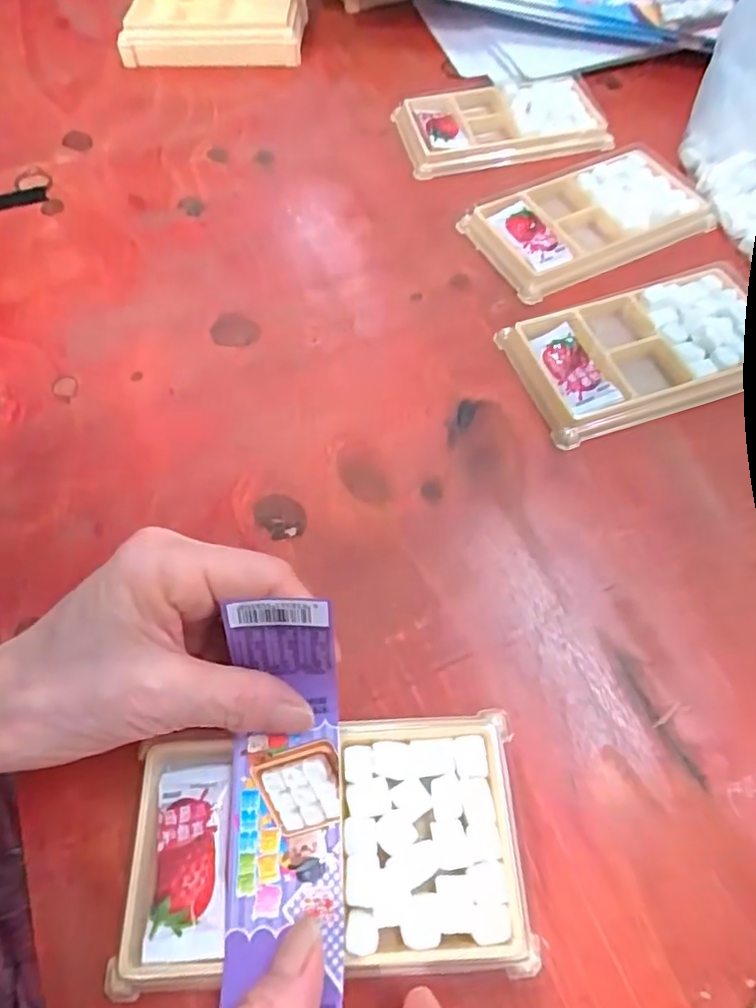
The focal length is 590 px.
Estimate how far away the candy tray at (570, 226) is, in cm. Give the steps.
Endpoints: (489, 262), (685, 180)
Actual span ≈ 12.8 cm
Span in pixels = sqrt((685 - 489)^2 + (262 - 180)^2) = 212 px
Depth = focal length * actual span / span in pixels = 590 * 12.8 / 212 = 35.6 cm
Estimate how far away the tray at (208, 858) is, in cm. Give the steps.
Endpoints: (105, 970), (540, 943)
Actual span ≈ 14.9 cm
Span in pixels = sqrt((540 - 105)^2 + (970 - 943)^2) = 436 px
Depth = focal length * actual span / span in pixels = 590 * 14.9 / 436 = 20.2 cm
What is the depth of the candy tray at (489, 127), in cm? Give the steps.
Endpoints: (402, 143), (599, 110)
Actual span ≈ 13.9 cm
Span in pixels = sqrt((599 - 402)^2 + (143 - 110)^2) = 200 px
Depth = focal length * actual span / span in pixels = 590 * 13.9 / 200 = 41.0 cm
